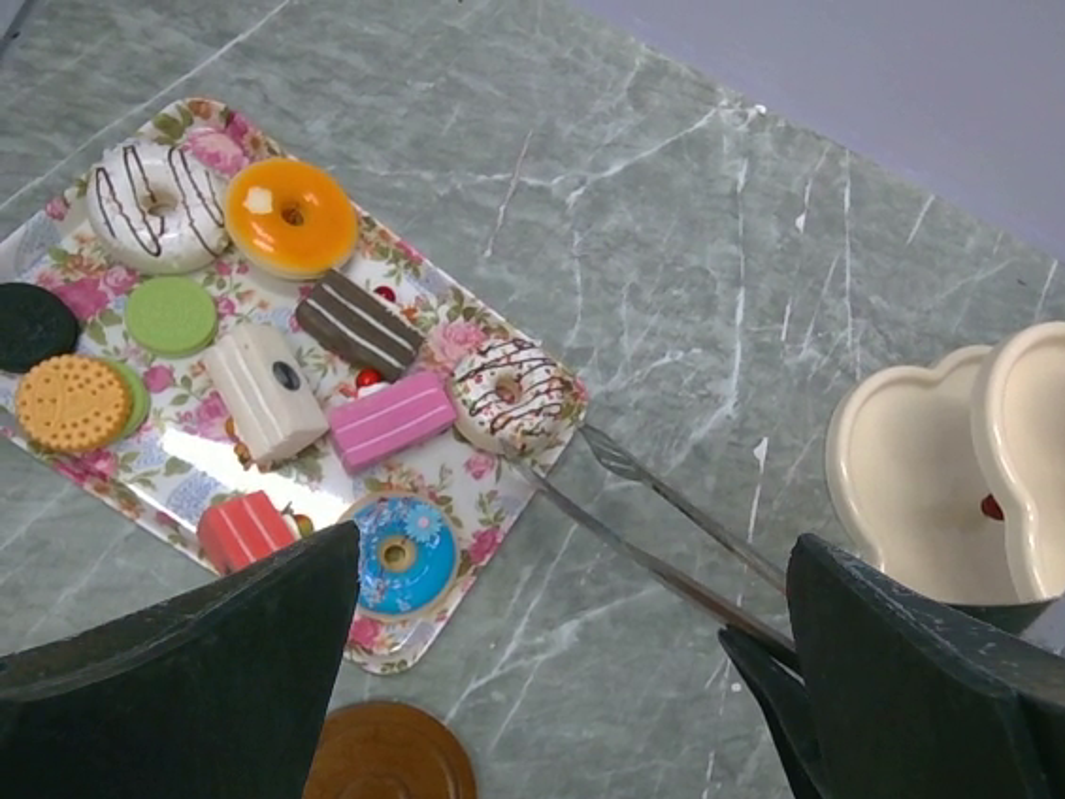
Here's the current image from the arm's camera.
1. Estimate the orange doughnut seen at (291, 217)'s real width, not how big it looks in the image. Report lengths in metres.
0.068
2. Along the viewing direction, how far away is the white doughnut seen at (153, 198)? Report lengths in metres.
0.385
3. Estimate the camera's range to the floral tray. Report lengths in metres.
0.388
